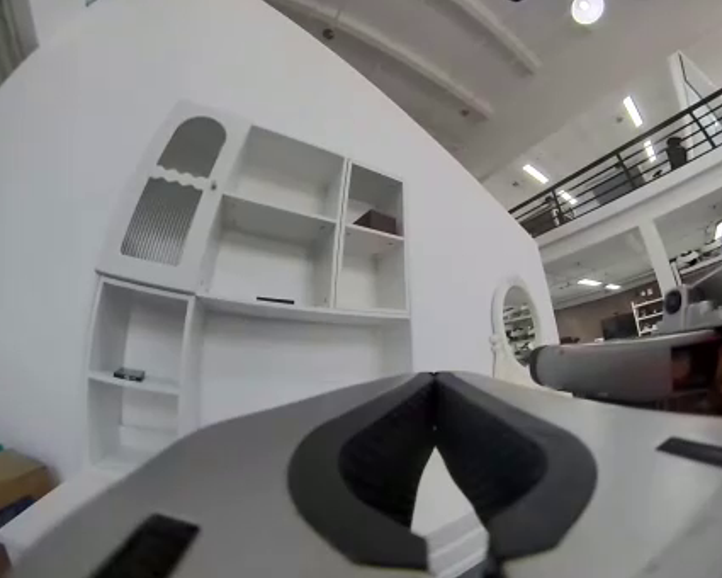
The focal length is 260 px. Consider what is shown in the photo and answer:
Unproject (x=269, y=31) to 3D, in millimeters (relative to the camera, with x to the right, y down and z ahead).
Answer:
(-719, -1675, 1217)

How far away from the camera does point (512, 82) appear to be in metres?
2.94

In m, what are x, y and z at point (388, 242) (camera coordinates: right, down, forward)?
(0.109, -0.191, 1.032)

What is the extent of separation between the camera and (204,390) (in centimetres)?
81.3

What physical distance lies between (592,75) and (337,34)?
3952 mm

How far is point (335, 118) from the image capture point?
1.31 metres

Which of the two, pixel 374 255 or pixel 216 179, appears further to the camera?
pixel 374 255

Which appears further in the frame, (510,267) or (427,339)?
(510,267)

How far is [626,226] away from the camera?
2.25 metres

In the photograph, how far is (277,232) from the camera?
38.30 inches

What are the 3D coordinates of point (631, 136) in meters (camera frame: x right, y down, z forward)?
(4.386, -2.434, 2.293)

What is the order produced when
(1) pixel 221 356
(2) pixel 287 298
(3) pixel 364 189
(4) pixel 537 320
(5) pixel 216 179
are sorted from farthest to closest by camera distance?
1. (4) pixel 537 320
2. (3) pixel 364 189
3. (2) pixel 287 298
4. (1) pixel 221 356
5. (5) pixel 216 179

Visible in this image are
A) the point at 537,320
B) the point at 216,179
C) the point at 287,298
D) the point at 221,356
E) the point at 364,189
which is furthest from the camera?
the point at 537,320

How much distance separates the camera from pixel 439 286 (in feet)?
4.44

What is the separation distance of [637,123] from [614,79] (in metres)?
1.16

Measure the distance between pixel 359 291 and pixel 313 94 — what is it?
1.19m

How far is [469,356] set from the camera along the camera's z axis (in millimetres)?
1327

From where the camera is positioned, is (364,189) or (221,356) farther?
(364,189)

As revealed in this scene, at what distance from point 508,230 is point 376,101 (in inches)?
59.68

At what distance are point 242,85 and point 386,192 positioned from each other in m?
0.96

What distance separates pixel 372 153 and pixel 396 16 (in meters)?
3.18

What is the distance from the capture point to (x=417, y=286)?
127.8 centimetres

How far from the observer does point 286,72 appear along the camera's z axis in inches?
47.65
